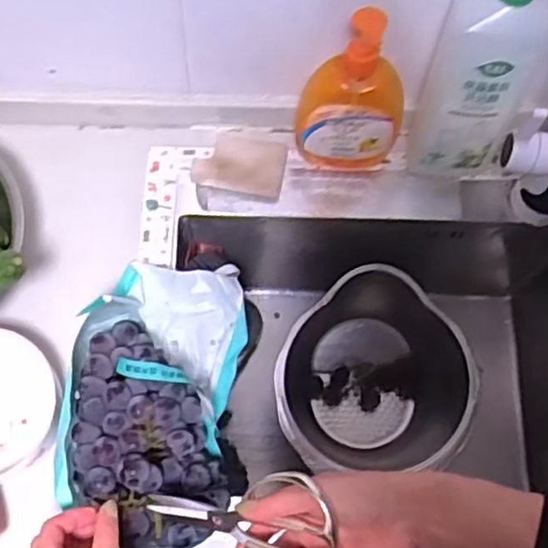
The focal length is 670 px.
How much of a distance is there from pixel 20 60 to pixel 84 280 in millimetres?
249

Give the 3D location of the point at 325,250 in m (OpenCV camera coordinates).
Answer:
(0.066, -0.028, 0.890)

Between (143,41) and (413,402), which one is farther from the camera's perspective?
(413,402)

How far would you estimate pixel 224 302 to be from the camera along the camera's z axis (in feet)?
2.239

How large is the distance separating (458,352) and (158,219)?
0.369m

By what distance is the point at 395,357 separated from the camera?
873 mm

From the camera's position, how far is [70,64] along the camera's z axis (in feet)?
2.397

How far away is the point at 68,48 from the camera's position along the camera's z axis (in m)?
0.723

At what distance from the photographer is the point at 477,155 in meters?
0.724

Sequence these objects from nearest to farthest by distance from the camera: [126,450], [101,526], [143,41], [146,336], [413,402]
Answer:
[101,526]
[126,450]
[146,336]
[143,41]
[413,402]

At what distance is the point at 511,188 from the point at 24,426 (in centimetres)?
56.5

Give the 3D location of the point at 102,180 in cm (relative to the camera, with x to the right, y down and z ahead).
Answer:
(-19.3, -10.5, 75.9)

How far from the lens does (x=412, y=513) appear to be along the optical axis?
43.8cm

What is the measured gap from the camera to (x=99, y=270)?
712mm

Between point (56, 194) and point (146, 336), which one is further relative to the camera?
point (56, 194)

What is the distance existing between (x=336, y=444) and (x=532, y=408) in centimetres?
24.0

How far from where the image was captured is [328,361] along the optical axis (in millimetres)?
864

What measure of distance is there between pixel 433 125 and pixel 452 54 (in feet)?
0.288

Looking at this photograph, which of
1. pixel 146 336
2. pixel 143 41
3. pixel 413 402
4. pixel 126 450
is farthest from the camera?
pixel 413 402

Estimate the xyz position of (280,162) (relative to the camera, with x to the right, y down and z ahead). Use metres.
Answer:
(0.006, -0.121, 0.759)

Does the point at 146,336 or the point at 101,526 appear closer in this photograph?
the point at 101,526

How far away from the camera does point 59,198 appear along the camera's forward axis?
75.0 cm

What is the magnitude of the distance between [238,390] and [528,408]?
14.23 inches
